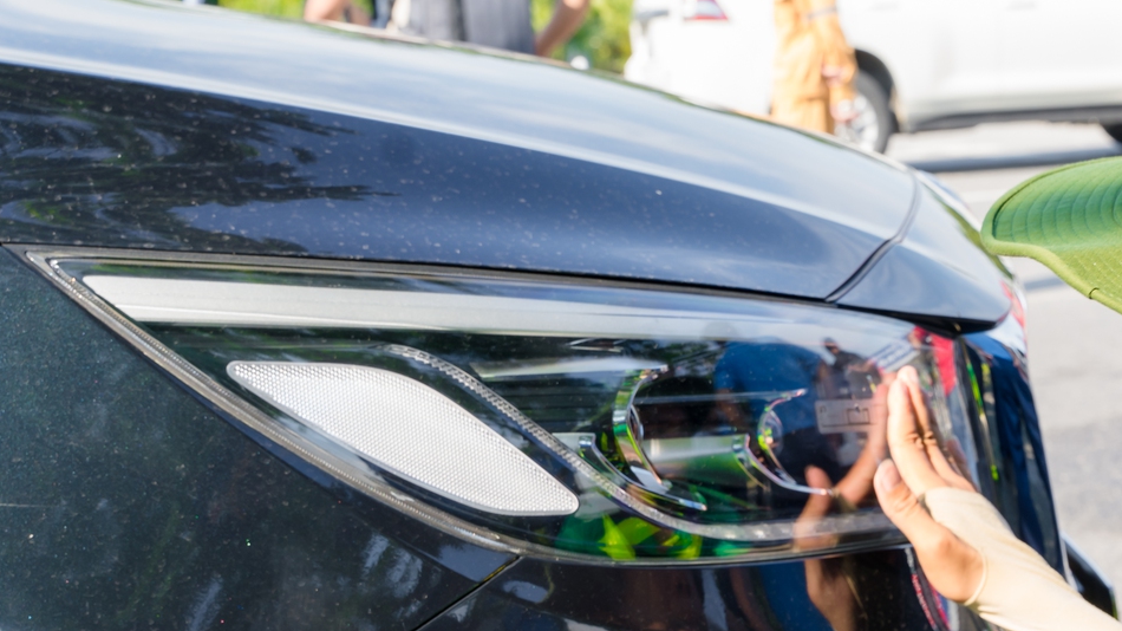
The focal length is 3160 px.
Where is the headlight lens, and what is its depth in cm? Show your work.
Pixel: (560, 398)
Opposite edges: (36, 257), (999, 469)
Apparent size = sqrt((999 - 36)^2 + (469 - 257)^2) = 986 px
Physical size: about 60.5 cm
Distance = focal length * physical size / apparent size = 3160 * 60.5 / 986 = 193.9 cm
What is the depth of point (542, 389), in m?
1.938
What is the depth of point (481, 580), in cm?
187.8
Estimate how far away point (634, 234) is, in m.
2.032
